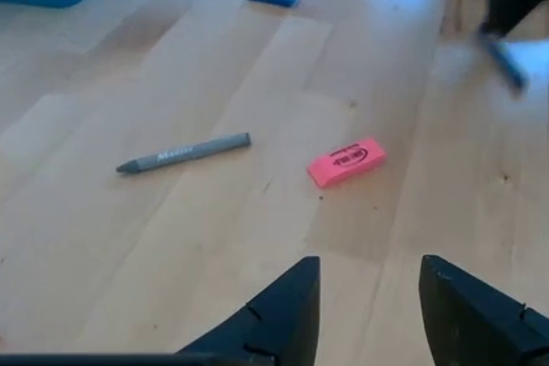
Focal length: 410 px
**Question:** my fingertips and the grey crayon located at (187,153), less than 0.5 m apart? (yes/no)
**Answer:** yes

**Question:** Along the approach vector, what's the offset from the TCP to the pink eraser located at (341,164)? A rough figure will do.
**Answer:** For the fingertips to be even with the pink eraser located at (341,164), the arm must advance 0.17 m.

